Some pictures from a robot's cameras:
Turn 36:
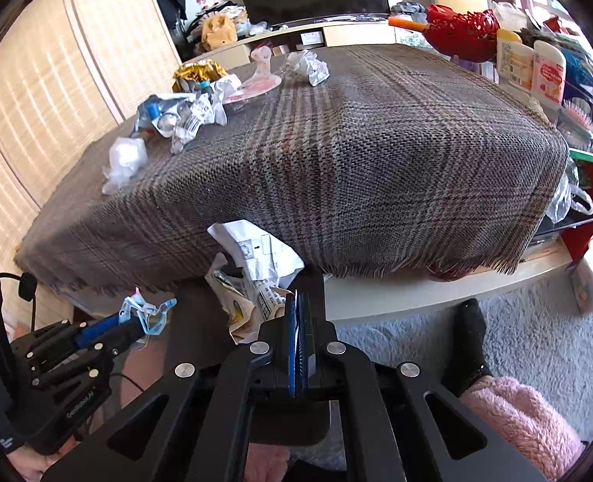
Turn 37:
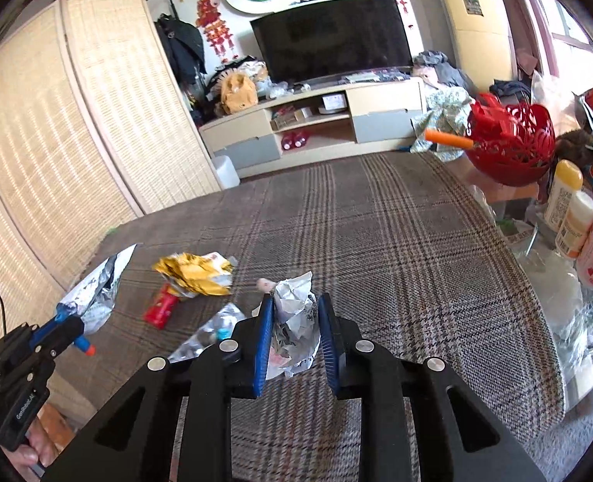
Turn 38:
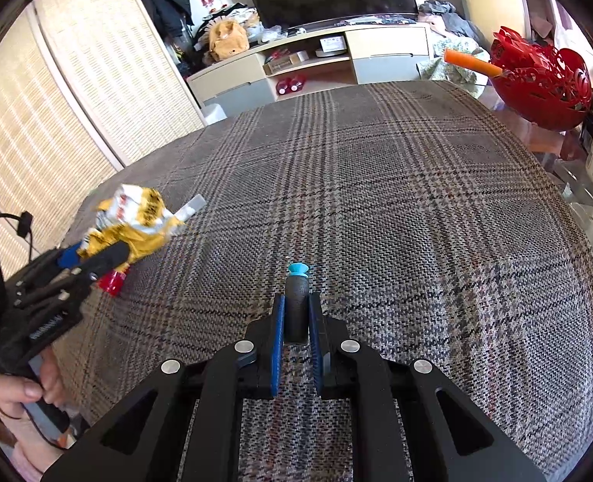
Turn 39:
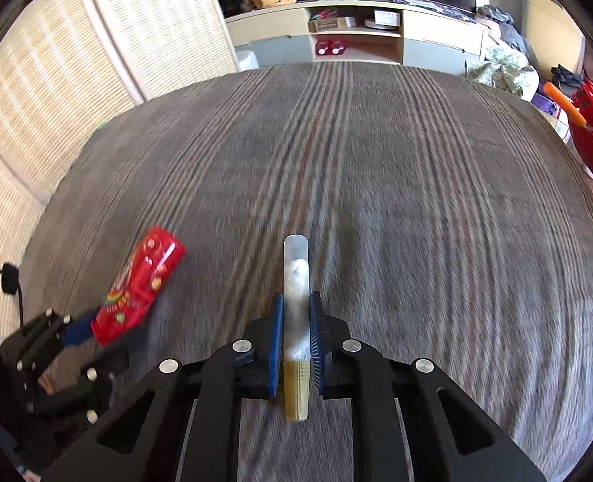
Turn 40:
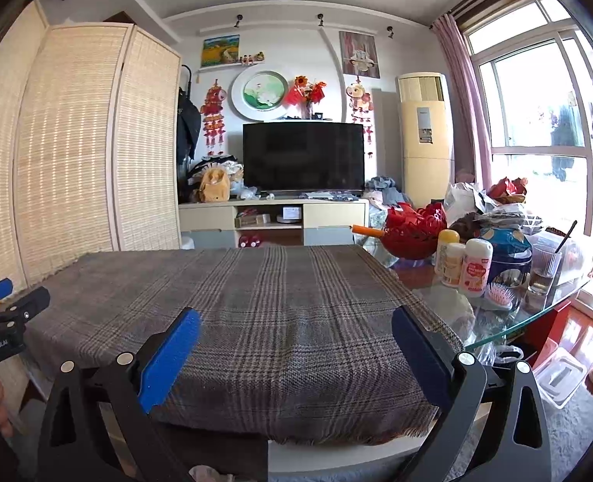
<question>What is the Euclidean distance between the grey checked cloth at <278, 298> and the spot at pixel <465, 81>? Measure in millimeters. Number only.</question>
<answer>2263</answer>
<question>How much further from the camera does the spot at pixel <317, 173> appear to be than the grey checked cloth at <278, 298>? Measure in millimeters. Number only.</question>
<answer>1627</answer>
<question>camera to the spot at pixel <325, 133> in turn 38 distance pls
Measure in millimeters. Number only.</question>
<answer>259</answer>
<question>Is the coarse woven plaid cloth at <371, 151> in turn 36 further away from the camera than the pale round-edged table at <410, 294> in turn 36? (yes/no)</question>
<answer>No</answer>
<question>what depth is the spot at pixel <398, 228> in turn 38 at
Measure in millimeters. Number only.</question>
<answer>154</answer>
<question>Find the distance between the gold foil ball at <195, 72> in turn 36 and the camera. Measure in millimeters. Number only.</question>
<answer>211</answer>
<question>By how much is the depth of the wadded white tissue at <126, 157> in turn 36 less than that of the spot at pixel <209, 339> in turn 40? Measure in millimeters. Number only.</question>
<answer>120</answer>
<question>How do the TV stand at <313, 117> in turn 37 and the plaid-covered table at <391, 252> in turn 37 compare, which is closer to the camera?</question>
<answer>plaid-covered table</answer>
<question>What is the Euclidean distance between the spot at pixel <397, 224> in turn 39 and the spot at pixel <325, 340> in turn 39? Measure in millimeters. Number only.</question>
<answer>94</answer>
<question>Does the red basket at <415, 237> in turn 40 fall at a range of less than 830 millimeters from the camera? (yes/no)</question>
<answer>Yes</answer>
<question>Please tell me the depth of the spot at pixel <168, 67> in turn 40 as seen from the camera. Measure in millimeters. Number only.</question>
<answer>933</answer>
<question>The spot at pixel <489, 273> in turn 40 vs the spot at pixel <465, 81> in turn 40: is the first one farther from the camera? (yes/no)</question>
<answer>No</answer>
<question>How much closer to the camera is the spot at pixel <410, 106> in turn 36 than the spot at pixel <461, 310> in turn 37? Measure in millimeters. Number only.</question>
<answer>40</answer>
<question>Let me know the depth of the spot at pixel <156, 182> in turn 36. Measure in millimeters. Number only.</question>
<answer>154</answer>
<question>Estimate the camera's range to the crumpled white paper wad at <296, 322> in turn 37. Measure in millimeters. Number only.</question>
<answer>121</answer>
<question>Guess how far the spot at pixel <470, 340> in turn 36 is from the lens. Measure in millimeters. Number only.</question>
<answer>312</answer>
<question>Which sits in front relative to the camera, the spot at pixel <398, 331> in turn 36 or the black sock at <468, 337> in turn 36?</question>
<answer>black sock at <468, 337> in turn 36</answer>
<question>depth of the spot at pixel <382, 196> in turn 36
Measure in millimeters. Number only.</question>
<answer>160</answer>
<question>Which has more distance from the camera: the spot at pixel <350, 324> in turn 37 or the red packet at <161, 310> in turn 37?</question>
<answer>red packet at <161, 310> in turn 37</answer>
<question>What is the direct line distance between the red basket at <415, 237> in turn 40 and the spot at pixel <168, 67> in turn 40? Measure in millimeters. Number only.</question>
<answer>1465</answer>
